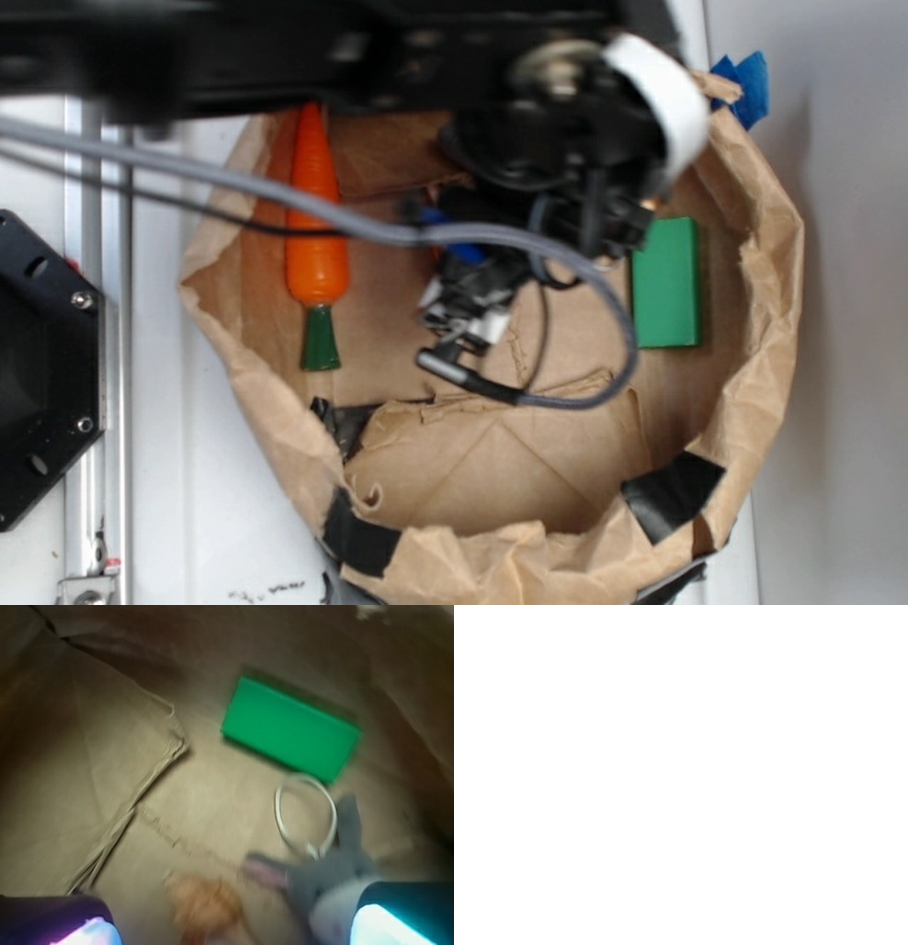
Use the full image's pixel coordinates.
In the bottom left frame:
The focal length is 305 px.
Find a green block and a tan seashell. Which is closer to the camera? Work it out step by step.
Green block: pixel (291, 729), depth ≈ 14.0 cm
Tan seashell: pixel (209, 918), depth ≈ 11.9 cm
Compare the depths: 11.9 < 14.0
Closer to the camera: tan seashell
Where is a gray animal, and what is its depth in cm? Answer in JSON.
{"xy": [332, 881], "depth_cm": 11.5}
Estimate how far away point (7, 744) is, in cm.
15.6
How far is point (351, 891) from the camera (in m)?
0.108
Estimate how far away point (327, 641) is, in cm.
11.7
